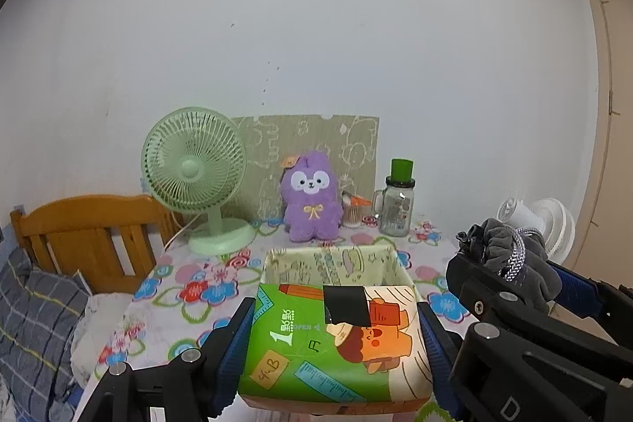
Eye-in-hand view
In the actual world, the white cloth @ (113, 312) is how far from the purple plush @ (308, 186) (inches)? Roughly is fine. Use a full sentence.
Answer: The actual distance between the white cloth @ (113, 312) and the purple plush @ (308, 186) is close to 23 inches.
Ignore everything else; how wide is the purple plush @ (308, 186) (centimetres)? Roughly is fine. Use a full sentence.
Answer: Edge to edge, the purple plush @ (308, 186) spans 13 centimetres.
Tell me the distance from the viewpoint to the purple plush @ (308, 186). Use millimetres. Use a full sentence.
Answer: The camera is separated from the purple plush @ (308, 186) by 621 millimetres.
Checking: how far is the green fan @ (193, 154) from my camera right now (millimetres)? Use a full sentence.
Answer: The distance between the lens and the green fan @ (193, 154) is 426 millimetres.
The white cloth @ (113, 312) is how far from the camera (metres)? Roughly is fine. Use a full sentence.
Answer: Relative to the camera, the white cloth @ (113, 312) sits at a depth of 0.47 metres.
